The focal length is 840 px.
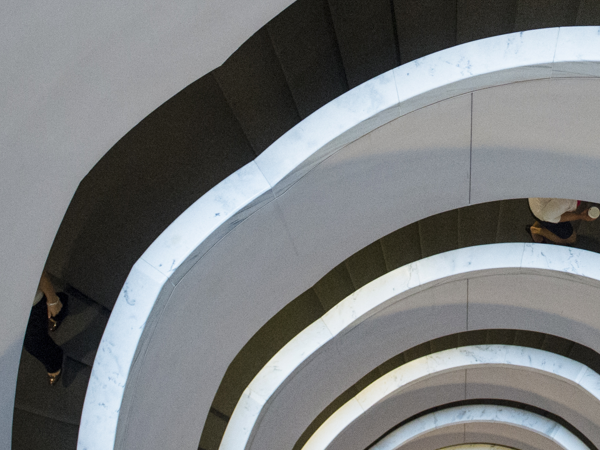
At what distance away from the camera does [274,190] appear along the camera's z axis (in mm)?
6367

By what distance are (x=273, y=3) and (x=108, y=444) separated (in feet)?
11.0

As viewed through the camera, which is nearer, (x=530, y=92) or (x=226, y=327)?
(x=530, y=92)

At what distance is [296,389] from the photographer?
10.4 m

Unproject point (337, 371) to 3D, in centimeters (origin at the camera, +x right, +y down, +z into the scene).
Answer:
(50, 186, 1091)

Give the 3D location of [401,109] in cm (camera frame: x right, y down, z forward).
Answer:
(75, -85, 609)

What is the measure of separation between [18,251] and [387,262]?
218 inches

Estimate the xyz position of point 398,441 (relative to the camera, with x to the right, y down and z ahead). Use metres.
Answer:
(1.81, 3.91, 15.40)

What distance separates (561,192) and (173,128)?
3.59 metres

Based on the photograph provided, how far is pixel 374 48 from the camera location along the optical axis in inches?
258

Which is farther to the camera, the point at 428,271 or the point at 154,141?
the point at 428,271

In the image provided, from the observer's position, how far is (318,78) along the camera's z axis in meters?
6.76

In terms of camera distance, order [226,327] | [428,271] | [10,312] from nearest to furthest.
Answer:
[10,312] < [226,327] < [428,271]

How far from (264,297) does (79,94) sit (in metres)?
3.43

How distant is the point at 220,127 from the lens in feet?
22.4

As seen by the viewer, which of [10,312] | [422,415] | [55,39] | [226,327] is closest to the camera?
[55,39]

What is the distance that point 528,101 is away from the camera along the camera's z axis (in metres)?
6.32

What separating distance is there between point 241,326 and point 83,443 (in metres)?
1.99

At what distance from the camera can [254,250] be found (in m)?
7.19

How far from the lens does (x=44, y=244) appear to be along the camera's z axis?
5.49 metres

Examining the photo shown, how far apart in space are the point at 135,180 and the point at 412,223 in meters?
3.63

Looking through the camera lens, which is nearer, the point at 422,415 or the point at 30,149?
the point at 30,149

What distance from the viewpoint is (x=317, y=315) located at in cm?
1020
